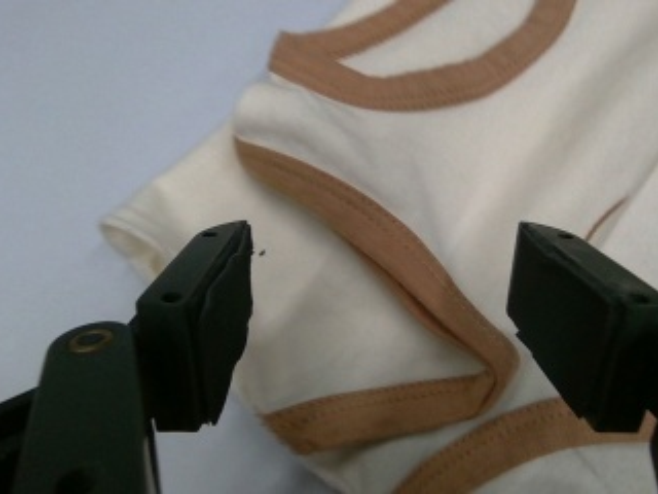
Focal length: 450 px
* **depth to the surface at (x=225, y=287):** 81 millimetres
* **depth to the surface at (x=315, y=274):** 129 millimetres
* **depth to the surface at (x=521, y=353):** 118 millimetres
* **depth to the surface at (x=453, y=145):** 140 millimetres
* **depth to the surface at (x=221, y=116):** 148 millimetres
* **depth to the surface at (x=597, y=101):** 142 millimetres
